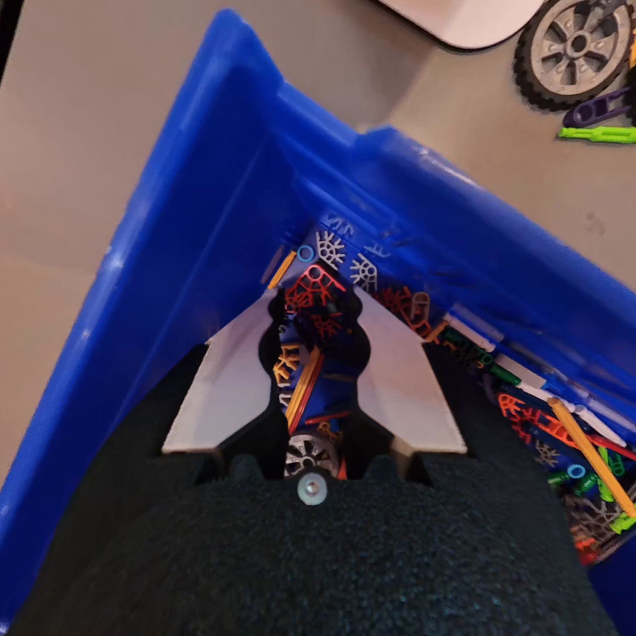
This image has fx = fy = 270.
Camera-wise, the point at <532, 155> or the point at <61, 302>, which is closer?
point at <532, 155>

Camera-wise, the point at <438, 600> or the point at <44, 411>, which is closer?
point at <438, 600>

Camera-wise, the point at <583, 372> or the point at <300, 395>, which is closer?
point at <583, 372>

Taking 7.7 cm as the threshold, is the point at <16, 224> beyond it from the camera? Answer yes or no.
Yes

